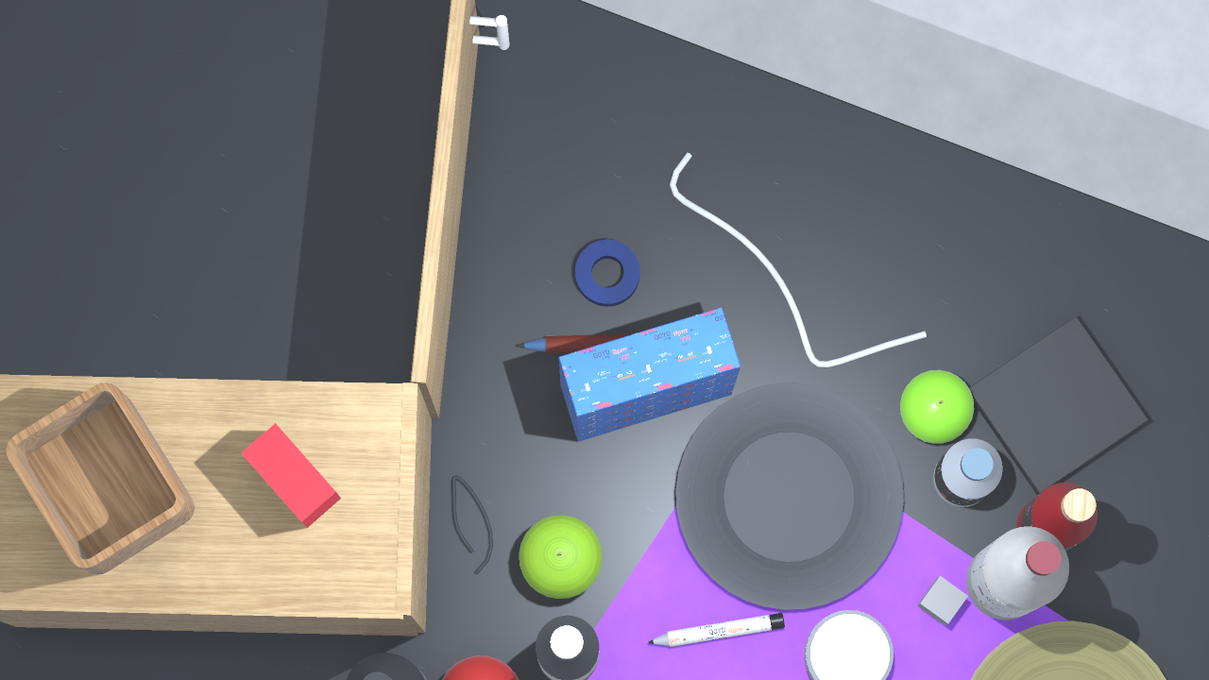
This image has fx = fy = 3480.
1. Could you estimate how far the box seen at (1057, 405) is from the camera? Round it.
Approximately 11 ft.
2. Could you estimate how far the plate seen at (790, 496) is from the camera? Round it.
Approximately 11 ft.
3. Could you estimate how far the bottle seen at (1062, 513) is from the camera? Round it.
Approximately 11 ft.
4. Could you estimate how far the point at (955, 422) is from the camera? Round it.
Approximately 11 ft.
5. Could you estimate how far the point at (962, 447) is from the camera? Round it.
Approximately 11 ft.
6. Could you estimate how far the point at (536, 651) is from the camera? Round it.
Approximately 11 ft.
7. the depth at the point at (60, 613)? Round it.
Estimated at 10 ft.
